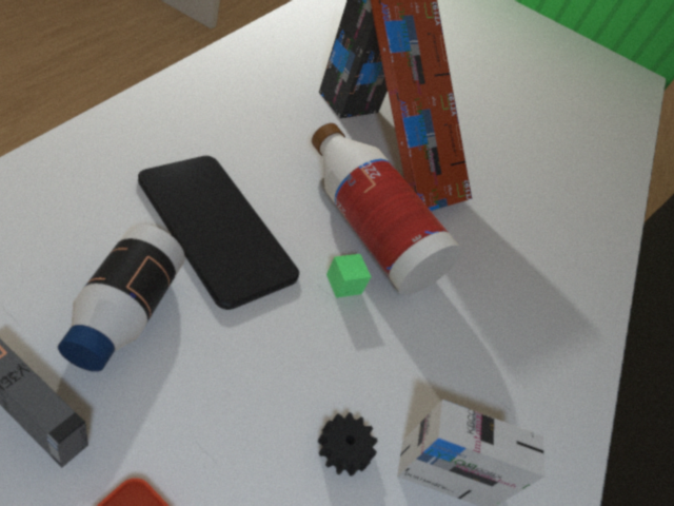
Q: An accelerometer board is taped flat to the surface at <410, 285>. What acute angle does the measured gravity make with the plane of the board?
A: 0°
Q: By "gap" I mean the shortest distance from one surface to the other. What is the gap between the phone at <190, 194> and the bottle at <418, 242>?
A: 6 centimetres
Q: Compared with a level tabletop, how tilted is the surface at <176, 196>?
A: 0°
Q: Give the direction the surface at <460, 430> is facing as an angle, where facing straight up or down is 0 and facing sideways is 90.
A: 0°
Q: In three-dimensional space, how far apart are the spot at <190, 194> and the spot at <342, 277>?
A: 15 centimetres
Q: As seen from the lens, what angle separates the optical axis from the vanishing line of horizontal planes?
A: 46°
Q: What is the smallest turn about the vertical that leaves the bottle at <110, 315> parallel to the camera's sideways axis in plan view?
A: 76°
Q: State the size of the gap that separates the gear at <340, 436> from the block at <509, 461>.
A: 2 centimetres
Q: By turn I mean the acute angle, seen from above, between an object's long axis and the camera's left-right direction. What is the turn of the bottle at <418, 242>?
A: 58°
